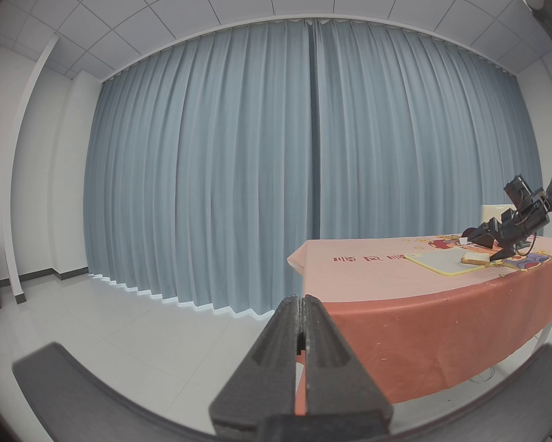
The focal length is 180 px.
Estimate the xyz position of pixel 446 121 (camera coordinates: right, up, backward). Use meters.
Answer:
(1.481, 0.852, -0.990)

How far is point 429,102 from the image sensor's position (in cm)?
100.6

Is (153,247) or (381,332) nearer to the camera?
(381,332)

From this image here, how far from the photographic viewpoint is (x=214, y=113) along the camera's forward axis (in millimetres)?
1323

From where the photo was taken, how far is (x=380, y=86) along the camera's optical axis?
1.097m

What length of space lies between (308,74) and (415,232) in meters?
1.553

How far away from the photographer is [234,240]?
1387 millimetres

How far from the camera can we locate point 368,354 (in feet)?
0.724

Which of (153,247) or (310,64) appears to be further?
(153,247)

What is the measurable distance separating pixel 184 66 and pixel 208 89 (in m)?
0.535

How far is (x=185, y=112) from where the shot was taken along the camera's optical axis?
138.9 cm

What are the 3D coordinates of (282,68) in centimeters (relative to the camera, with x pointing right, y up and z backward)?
(2.3, 129.1, -120.4)

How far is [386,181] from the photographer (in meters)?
1.175

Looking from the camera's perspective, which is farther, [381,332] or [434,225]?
[434,225]

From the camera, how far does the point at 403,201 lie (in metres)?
1.145

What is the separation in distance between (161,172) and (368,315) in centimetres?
182.3

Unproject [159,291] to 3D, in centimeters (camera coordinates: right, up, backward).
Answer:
(-119.1, -72.5, -160.0)

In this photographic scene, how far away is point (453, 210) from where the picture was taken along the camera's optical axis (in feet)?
3.519

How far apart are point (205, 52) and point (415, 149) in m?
2.225

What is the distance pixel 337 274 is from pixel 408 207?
1.195 meters

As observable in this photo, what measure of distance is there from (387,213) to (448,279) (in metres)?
1.070
